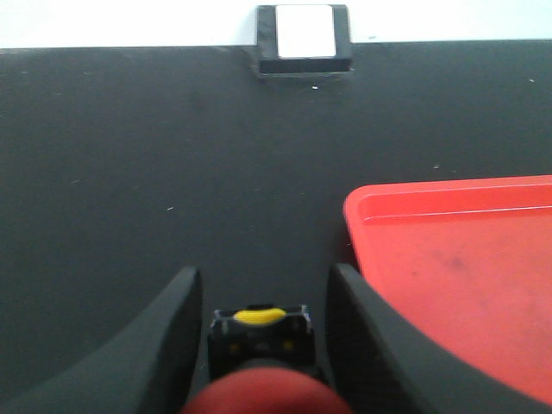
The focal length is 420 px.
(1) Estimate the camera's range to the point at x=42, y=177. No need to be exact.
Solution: around 51 centimetres
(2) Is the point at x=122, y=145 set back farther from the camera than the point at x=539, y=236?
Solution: yes
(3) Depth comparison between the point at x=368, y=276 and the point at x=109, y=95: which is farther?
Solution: the point at x=109, y=95
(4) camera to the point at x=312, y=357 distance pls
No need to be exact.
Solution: around 11 centimetres
